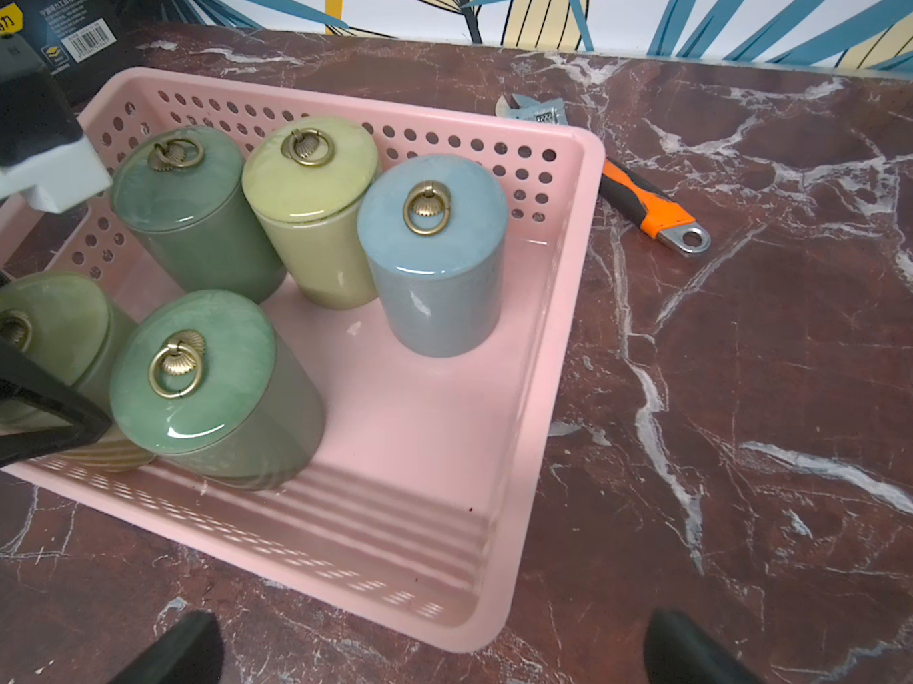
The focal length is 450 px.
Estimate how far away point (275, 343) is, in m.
0.216
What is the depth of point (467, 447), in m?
0.271
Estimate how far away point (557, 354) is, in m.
0.201
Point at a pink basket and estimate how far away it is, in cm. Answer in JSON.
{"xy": [535, 413], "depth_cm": 19.1}
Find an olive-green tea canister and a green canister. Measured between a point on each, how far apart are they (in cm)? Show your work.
Olive-green tea canister: pixel (64, 316), depth ≈ 21.7 cm
Green canister: pixel (192, 382), depth ≈ 19.6 cm
Offset in the image plane ≈ 7.9 cm
Depth offset = 21.7 - 19.6 = 2.1 cm
Distance = √(offset in the image plane² + depth offset²) = √(7.9² + 2.1²) = 8.2 cm
